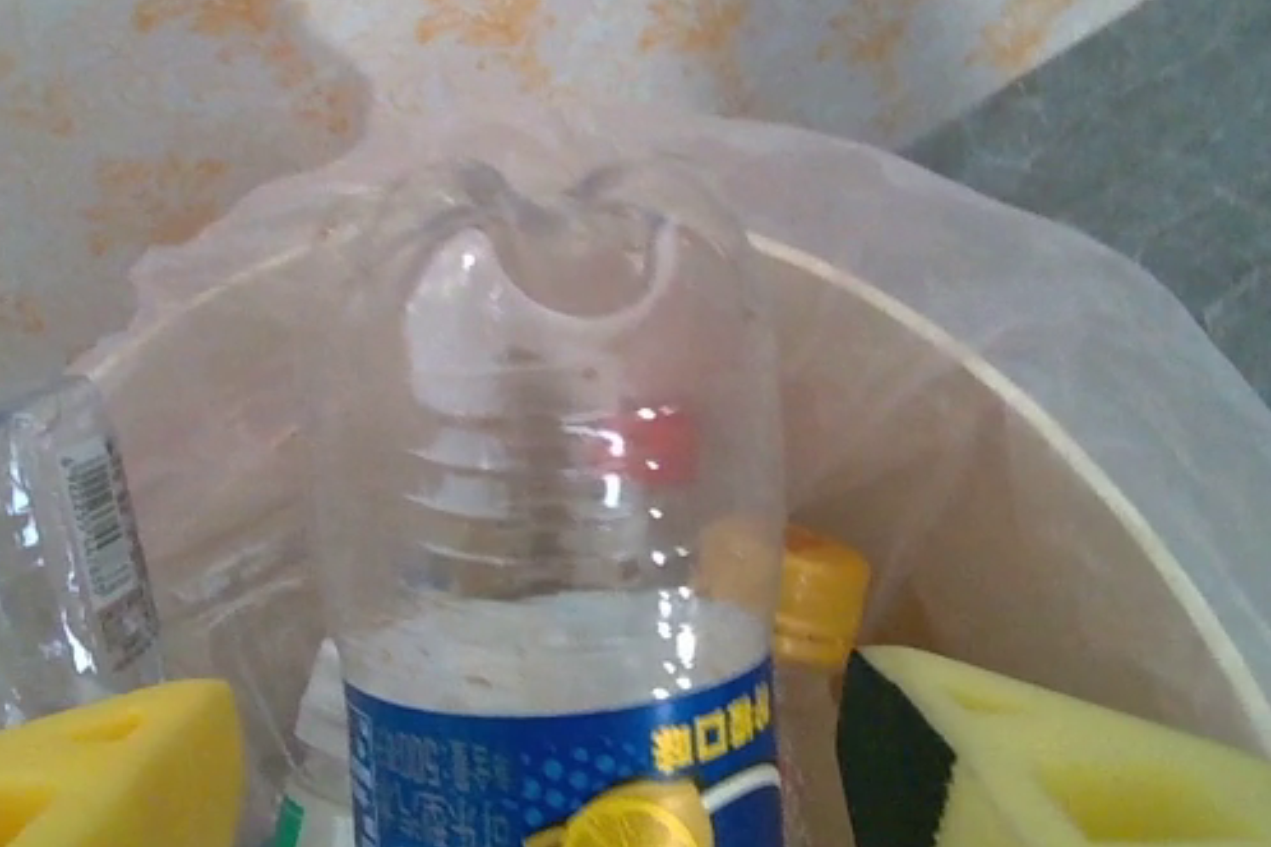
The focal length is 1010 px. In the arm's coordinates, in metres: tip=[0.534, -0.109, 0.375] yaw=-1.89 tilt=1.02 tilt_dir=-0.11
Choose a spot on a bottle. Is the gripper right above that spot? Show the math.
Bottle: pixel (562, 707)
Where the gripper would land: (595, 731)
Error right in the picture ≈ -0.004 m
Error up in the picture ≈ 0.002 m
Picture right, in the arm's axes = (cos(yaw), sin(yaw)) = (cos(-1.89), sin(-1.89)) = (-0.314, -0.949)
Picture up, in the arm's axes = (-sin(yaw), cos(yaw)) = (0.949, -0.314)
Move = error right * picture right + error up * picture up = -0.004 * (-0.314, -0.949) + 0.002 * (0.949, -0.314) = (0.003, 0.003) m
Goal = tip + move = (0.534, -0.109) + (0.003, 0.003) = (0.537, -0.106) m
Length of the move = sqrt(0.003^2 + 0.003^2) = 0.004 m
Lined up (within 0.02 m)? 0.004 < 0.02, so yes
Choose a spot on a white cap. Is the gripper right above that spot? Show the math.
White cap: pixel (322, 710)
Where the gripper would land: (595, 731)
Error right in the picture ≈ -0.069 m
Error up in the picture ≈ 0.015 m
Picture right, in the arm's axes = (cos(yaw), sin(yaw)) = (cos(-1.89), sin(-1.89)) = (-0.314, -0.949)
Picture up, in the arm's axes = (-sin(yaw), cos(yaw)) = (0.949, -0.314)
Move = error right * picture right + error up * picture up = -0.069 * (-0.314, -0.949) + 0.015 * (0.949, -0.314) = (0.036, 0.061) m
Goal = tip + move = (0.534, -0.109) + (0.036, 0.061) = (0.570, -0.048) m
Length of the move = sqrt(0.036^2 + 0.061^2) = 0.071 m
Lined up (within 0.02 m)? 0.071 >= 0.02, so no
